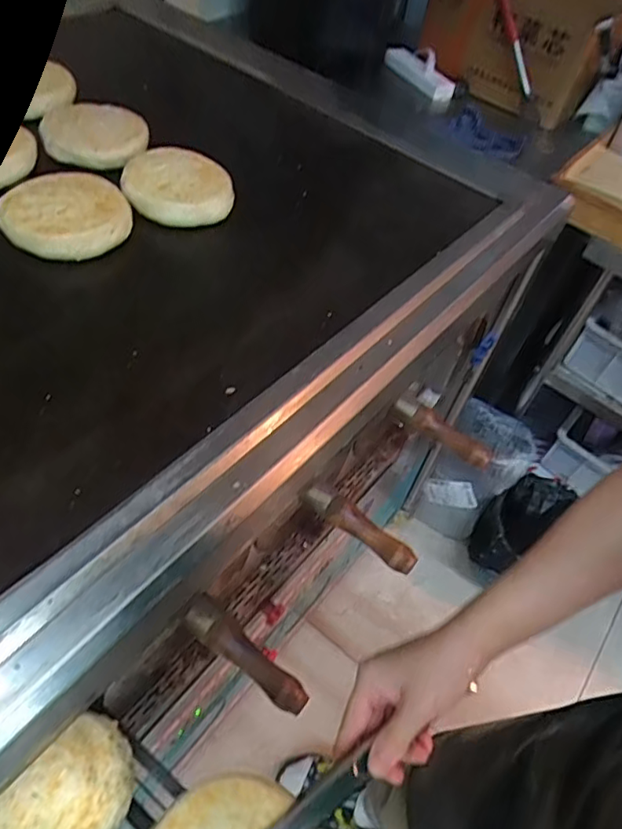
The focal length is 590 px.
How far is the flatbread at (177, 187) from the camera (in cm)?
66.8
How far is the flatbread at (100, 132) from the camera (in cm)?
71.0
